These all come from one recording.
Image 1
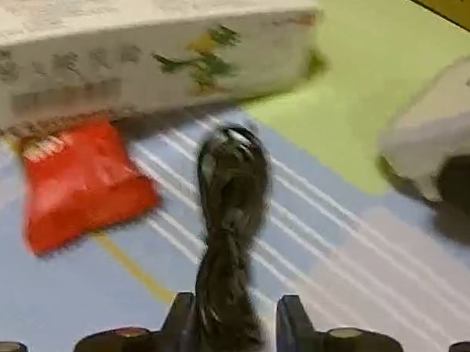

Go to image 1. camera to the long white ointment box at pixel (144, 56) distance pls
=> roughly 0.187 metres
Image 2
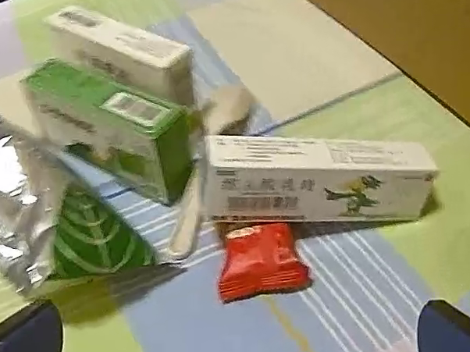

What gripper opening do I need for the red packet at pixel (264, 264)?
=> roughly 0.040 metres
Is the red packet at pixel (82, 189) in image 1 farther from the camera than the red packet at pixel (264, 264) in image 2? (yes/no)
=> no
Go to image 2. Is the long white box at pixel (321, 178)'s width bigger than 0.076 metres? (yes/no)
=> no
